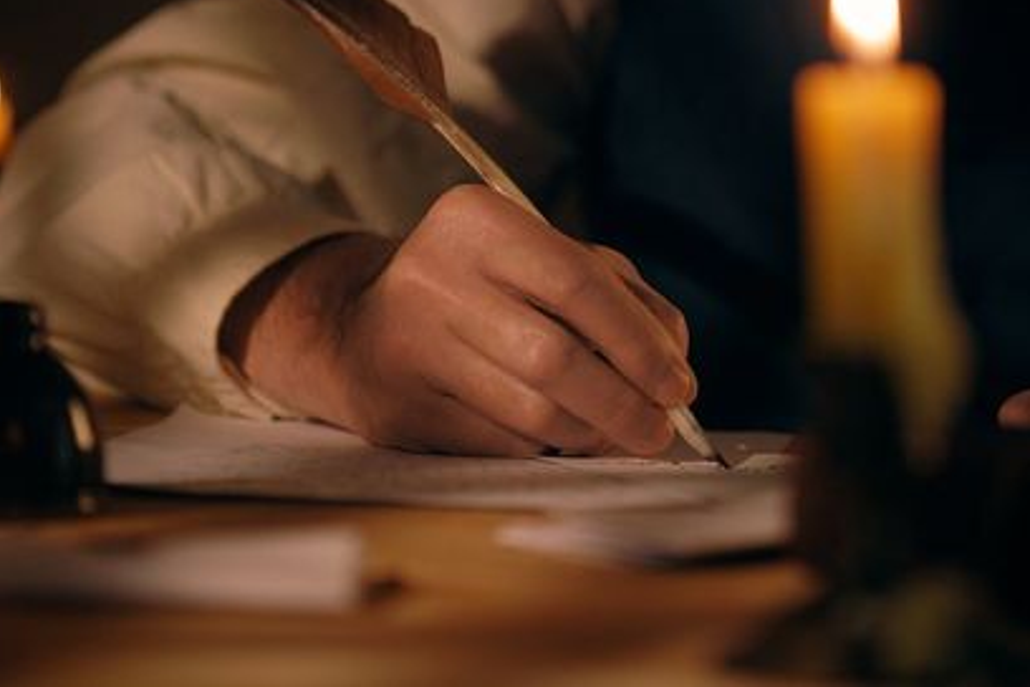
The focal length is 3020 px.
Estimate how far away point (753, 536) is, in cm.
76.6
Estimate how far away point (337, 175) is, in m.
1.293
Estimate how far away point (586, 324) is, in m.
0.927
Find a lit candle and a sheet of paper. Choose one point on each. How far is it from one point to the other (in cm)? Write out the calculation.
Lit candle: pixel (877, 205), depth: about 61.3 cm
Sheet of paper: pixel (415, 473), depth: about 91.6 cm
Gap in the image plane: about 12.0 cm
Depth gap = 91.6 - 61.3 = 30.3 cm
Distance = sqrt(gap in the image plane^2 + depth gap^2) = sqrt(12.0^2 + 30.3^2) = 32.6 cm
